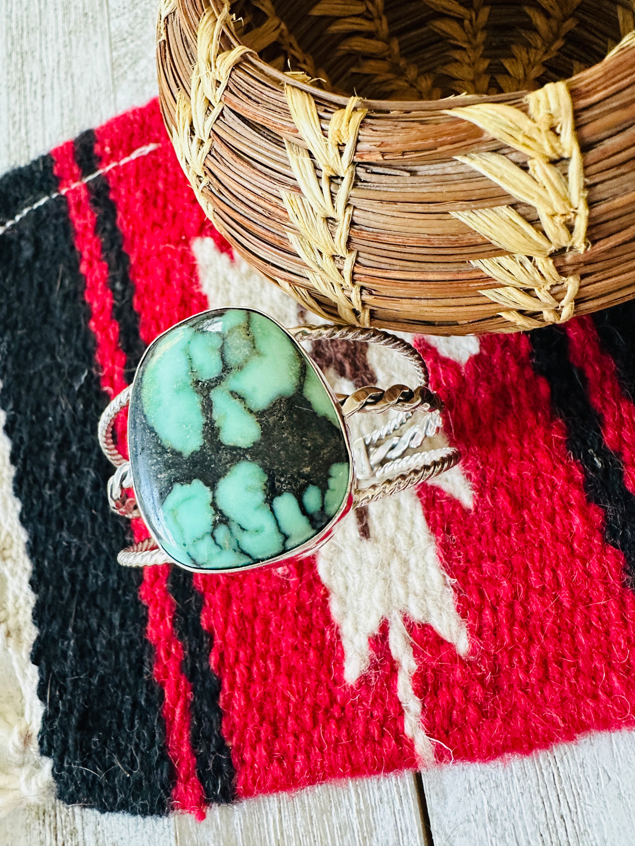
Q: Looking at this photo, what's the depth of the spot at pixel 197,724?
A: 26.7 centimeters
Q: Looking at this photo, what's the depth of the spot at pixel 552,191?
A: 19.4 centimeters
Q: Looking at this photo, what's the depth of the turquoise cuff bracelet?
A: 22.7 centimeters
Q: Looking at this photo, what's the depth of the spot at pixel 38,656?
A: 27.9 centimeters
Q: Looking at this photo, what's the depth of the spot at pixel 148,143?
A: 30.7 centimeters
